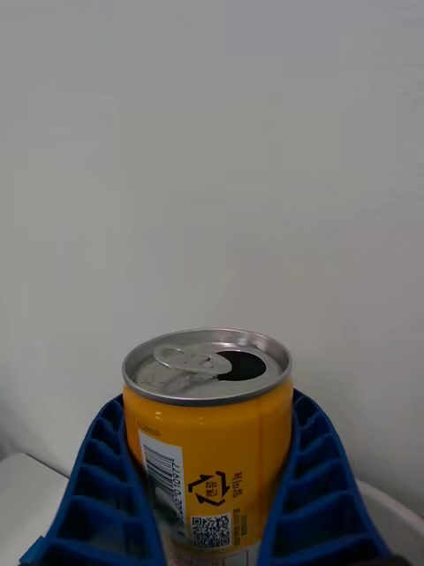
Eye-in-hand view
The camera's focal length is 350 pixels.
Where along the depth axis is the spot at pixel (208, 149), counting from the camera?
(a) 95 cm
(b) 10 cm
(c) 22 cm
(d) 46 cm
c
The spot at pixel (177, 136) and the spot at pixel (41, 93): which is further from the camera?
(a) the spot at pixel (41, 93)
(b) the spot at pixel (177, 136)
a
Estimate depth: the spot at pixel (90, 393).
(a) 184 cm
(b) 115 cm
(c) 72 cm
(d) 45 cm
d
